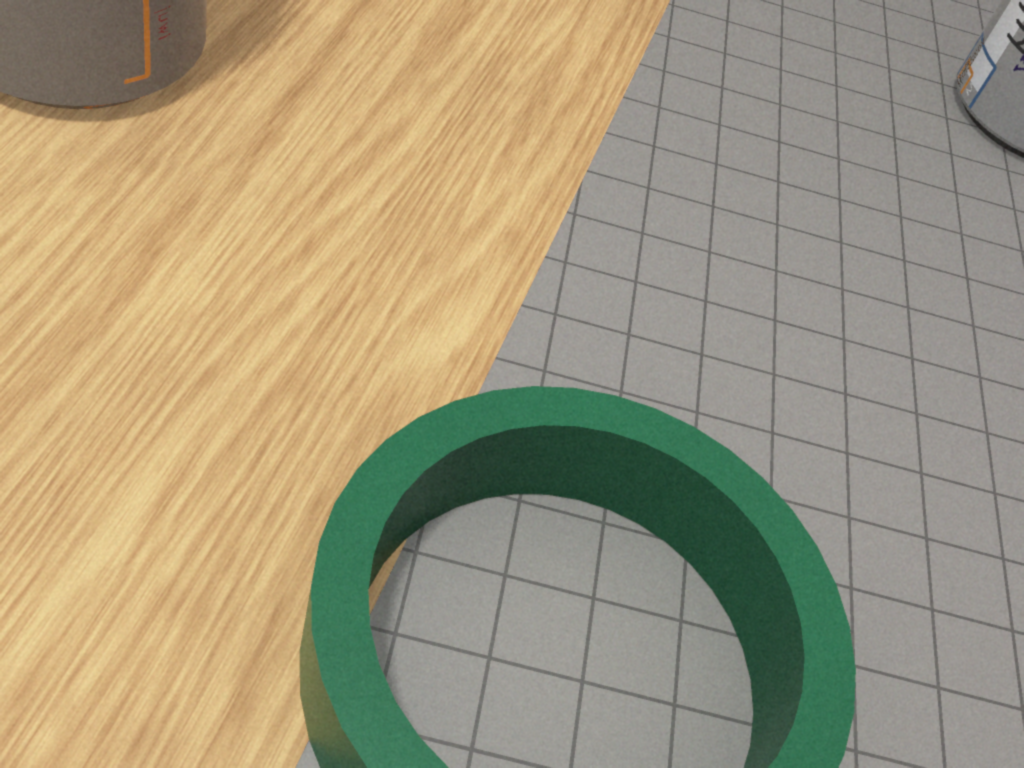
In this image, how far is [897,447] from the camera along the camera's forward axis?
0.893 ft

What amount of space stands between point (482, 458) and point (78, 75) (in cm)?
13.2

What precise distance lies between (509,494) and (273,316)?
6.5 centimetres

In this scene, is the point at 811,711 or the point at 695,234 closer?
the point at 811,711

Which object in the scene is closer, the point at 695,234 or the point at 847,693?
the point at 847,693

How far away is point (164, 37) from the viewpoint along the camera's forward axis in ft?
0.898

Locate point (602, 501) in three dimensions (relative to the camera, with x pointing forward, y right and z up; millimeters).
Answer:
(242, 19, -24)

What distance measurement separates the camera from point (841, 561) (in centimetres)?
24.9

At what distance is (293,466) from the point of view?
0.233m

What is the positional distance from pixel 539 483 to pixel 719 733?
59 millimetres

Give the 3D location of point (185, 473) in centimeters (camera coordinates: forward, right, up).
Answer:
(22.7, -6.3, -1.7)

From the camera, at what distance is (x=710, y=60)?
354 millimetres

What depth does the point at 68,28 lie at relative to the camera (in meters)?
0.258

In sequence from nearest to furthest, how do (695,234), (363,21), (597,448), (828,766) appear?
(828,766), (597,448), (695,234), (363,21)

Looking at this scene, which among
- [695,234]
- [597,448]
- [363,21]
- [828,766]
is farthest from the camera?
[363,21]

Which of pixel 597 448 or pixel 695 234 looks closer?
pixel 597 448

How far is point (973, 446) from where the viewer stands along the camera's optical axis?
0.911 ft

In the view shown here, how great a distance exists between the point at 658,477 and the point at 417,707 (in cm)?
6.3

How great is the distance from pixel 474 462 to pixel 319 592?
0.147 feet

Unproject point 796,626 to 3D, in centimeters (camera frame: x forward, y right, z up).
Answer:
(20.9, 5.0, -4.3)

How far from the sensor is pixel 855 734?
22.4cm

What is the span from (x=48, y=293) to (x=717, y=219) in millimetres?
164

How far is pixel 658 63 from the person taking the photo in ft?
1.138
